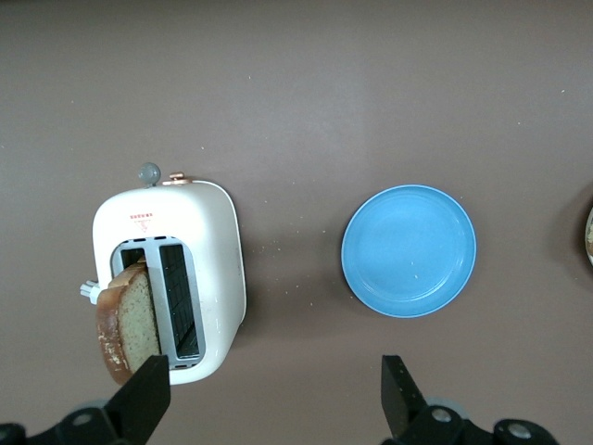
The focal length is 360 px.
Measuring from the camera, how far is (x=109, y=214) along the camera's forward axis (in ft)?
1.21

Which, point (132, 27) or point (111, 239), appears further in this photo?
point (132, 27)

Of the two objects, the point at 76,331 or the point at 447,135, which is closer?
the point at 447,135

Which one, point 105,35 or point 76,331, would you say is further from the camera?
point 76,331

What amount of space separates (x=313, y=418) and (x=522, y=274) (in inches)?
15.96

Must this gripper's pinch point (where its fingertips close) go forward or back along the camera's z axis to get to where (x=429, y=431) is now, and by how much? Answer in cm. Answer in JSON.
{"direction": "back", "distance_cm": 6.8}

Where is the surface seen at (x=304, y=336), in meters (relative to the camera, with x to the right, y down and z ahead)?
(0.008, 0.175, 0.567)

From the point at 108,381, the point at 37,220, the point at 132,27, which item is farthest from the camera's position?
the point at 108,381

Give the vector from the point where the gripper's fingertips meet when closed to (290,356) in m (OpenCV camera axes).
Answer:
(-0.004, 0.145, 0.407)

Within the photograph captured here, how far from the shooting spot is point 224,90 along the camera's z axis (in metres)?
0.51

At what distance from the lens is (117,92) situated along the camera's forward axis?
50.8 cm

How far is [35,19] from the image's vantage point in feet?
1.62

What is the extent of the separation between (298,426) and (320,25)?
0.62 meters

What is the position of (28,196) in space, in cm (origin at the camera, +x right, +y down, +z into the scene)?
(-40.3, -4.5, 52.8)

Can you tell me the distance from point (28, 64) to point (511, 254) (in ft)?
2.50

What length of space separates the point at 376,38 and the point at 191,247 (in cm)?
38.5

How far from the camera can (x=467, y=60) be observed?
0.51 metres

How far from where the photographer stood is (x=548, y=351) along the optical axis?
0.57 meters

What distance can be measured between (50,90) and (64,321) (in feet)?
1.14

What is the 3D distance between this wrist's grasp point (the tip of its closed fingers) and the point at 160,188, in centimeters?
27.5

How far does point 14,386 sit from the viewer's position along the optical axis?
0.57 m

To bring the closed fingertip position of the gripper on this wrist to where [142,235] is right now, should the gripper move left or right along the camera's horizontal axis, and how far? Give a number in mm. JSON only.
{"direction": "left", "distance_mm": 154}

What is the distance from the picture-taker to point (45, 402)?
0.58 metres

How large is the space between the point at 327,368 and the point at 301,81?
442 mm

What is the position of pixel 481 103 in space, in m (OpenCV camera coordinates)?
(0.264, -0.179, 0.518)

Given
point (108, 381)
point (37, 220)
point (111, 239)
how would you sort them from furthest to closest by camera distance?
point (108, 381) → point (37, 220) → point (111, 239)

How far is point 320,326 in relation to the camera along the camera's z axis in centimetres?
56.5
